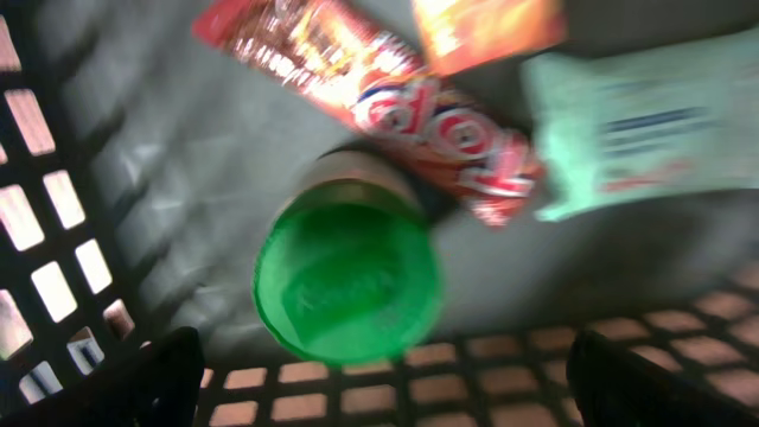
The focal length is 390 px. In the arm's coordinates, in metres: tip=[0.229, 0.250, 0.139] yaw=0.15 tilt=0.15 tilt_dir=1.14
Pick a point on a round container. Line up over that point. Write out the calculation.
Round container: pixel (349, 292)
Spot straight below the gripper: (371, 287)
Error right in the picture: about -0.007 m
Error up in the picture: about -0.002 m
Picture right, in the arm's axes = (cos(yaw), sin(yaw)) = (cos(0.15), sin(0.15)) = (0.989, 0.149)
Picture up, in the arm's axes = (-sin(yaw), cos(yaw)) = (-0.149, 0.989)
Move = error right * picture right + error up * picture up = -0.007 * (0.989, 0.149) + (-0.002) * (-0.149, 0.989) = (-0.007, -0.003) m
Target = tip + move = (0.229, 0.250) + (-0.007, -0.003) = (0.222, 0.247) m
Distance to move = sqrt((-0.007)^2 + (-0.003)^2) = 0.008 m
Lined up before the move (within 0.02 m)? 0.008 < 0.02, so yes
